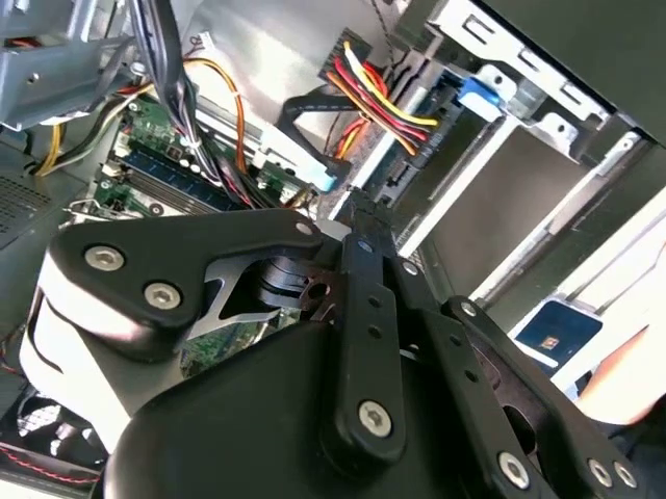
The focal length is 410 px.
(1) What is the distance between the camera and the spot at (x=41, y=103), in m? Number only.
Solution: 0.196
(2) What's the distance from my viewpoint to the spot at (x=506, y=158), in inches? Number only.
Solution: 10.9
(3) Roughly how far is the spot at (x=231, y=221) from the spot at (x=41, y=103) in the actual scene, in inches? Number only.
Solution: 6.4
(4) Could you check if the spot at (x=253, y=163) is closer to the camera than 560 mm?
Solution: yep
